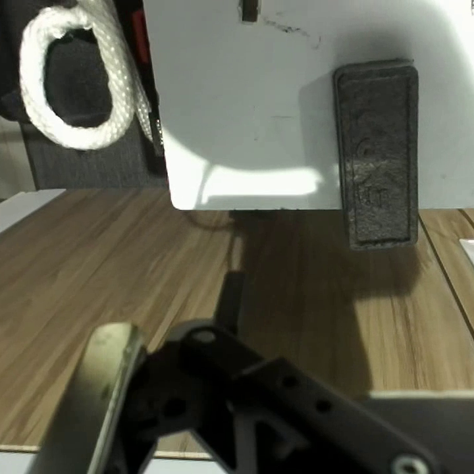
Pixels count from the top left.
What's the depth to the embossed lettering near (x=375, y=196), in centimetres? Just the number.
34.2
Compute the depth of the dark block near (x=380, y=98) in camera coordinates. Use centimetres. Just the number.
30.8
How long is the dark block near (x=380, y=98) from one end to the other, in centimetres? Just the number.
13.0
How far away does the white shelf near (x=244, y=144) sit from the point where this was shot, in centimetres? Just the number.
35.0
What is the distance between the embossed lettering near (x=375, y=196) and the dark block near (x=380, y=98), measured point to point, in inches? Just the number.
2.7
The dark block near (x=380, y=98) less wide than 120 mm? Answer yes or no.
Yes.
